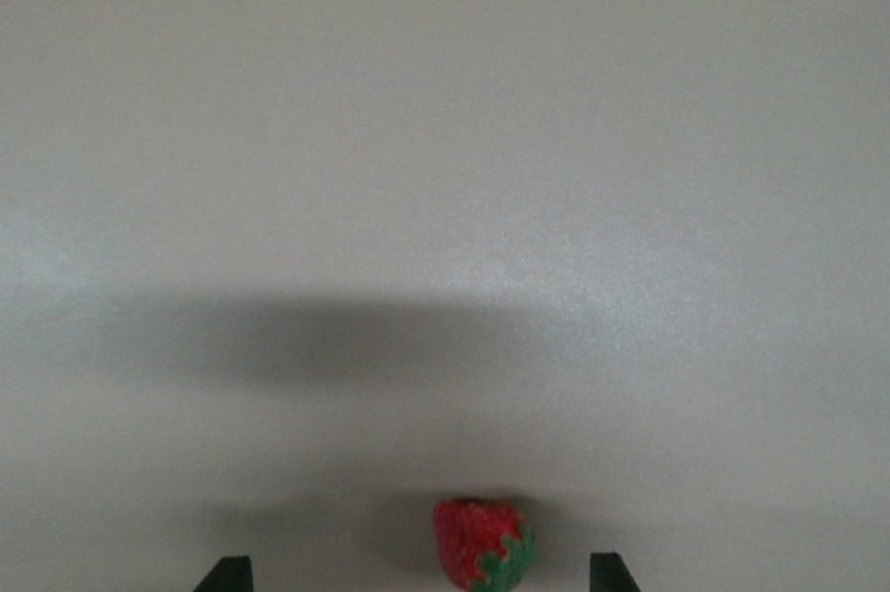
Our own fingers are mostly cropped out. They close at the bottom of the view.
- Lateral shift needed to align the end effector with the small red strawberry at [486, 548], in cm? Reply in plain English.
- Measured sideways from the fingers, the position of the small red strawberry at [486, 548] is 1.9cm right.
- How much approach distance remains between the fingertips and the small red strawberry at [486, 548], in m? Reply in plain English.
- The approach depth from the fingertips to the small red strawberry at [486, 548] is about 0.024m.
